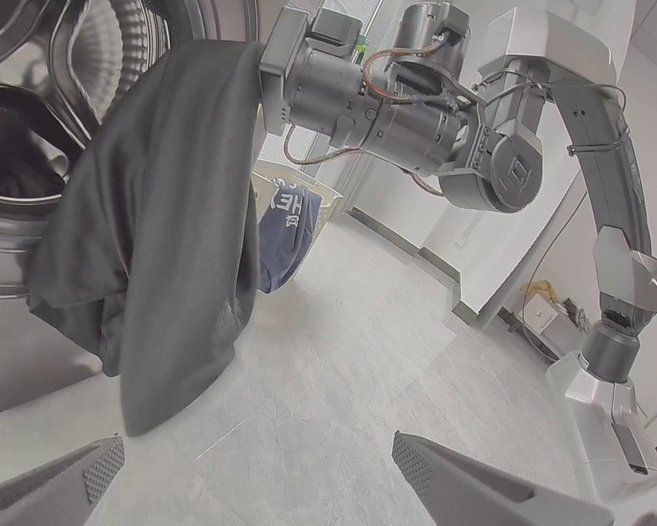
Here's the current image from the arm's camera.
Are the camera and the surface at (99, 379) separated by more than 20 cm? Return a boolean.

true

How far is the surface at (430, 242) from me, looking through this camera?

244.6 cm

In the actual world, the surface at (82, 382) is how far from the surface at (141, 468)?

19.2 cm

the surface at (82, 382) further than 10 cm from cam
Return a boolean.

true

Figure out the depth difference between the surface at (256, 447) and the closer surface at (71, 141)

11.6 cm

